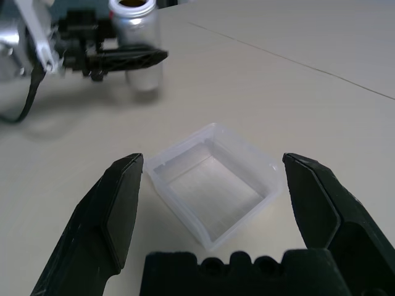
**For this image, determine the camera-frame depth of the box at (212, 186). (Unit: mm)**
approximately 283 millimetres

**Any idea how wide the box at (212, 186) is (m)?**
approximately 0.123 metres

